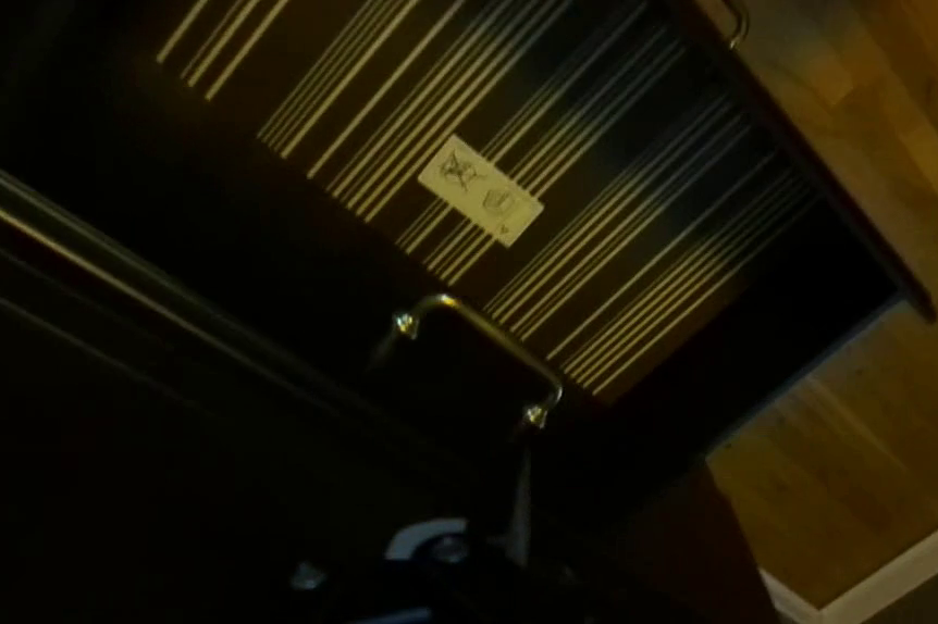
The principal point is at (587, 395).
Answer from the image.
Operator: In the camera's frame, with x forward, y right, z up, what is the (x, y, z) position of the paper slip in millimetres?
Robot: (679, -91, 172)
